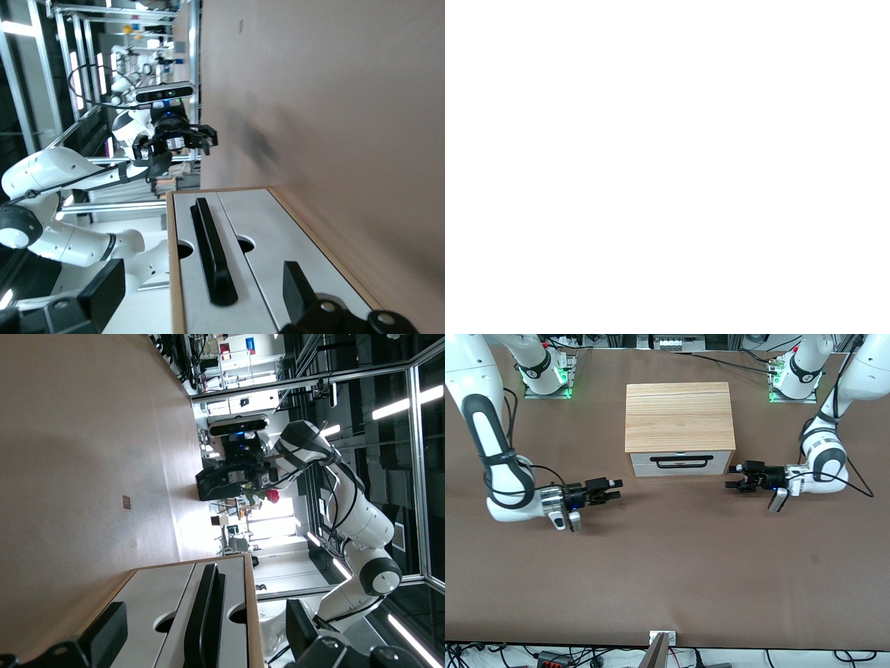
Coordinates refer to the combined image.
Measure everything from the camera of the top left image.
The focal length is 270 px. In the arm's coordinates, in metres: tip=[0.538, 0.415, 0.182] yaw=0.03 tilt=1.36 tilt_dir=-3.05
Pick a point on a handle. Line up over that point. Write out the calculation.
Handle: pixel (213, 254)
Spot straight below the gripper: (443, 234)
Gap right in the picture ≈ -0.103 m
Gap up in the picture ≈ -0.048 m
Picture right, in the arm's axes = (cos(yaw), sin(yaw)) = (cos(0.03), sin(0.03)) = (1.000, 0.030)
Picture up, in the arm's axes = (-sin(yaw), cos(yaw)) = (-0.030, 1.000)
Move = gap right × picture right + gap up × picture up = -0.103 × (1.000, 0.030) + (-0.048) × (-0.030, 1.000) = (-0.102, -0.051) m
New position = tip + move = (0.538, 0.415) + (-0.102, -0.051) = (0.436, 0.364) m
Length of the move = √((-0.102)² + (-0.051)²) = 0.114 m
Lined up before the move (within 0.02 m)? 0.114 ≥ 0.02, so no
